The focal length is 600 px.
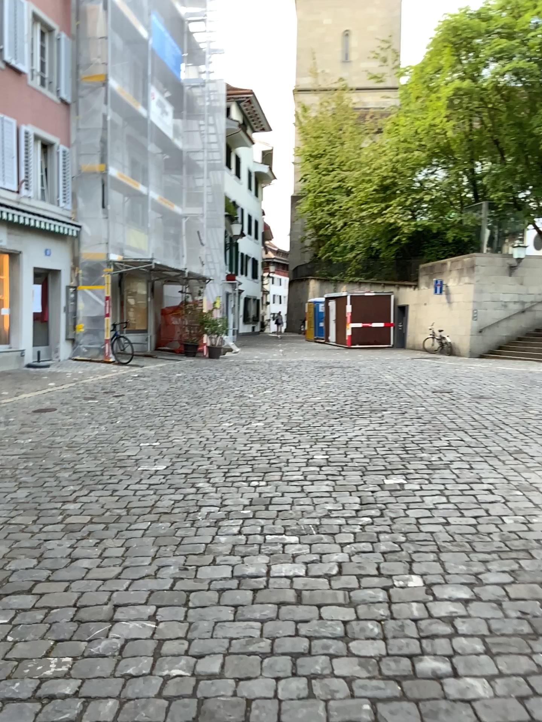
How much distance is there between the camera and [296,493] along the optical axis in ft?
13.5

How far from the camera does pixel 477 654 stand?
7.17 feet

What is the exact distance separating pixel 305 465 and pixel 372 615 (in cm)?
235

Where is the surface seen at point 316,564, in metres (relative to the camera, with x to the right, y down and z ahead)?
(0.22, 1.02, 2.97)

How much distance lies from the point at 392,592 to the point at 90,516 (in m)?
1.99

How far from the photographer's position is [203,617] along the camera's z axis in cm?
249

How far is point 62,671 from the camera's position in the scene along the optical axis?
7.11 ft

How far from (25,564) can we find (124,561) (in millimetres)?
515

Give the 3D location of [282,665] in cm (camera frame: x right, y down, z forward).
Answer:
(4, 110, 216)

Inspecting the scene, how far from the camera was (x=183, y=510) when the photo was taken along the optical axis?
3797 mm

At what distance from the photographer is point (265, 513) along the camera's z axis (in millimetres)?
3713

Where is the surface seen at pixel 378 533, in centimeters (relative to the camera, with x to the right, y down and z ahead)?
(59, 97, 335)

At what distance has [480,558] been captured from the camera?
296 cm

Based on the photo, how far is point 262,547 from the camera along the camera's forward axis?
3.19 metres

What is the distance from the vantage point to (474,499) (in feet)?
12.7
